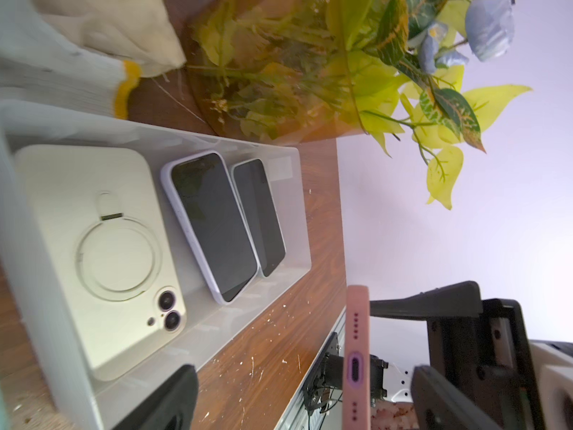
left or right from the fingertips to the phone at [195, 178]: left
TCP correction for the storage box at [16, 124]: left 158 mm, up 76 mm
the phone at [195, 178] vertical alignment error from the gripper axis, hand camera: up 19 mm
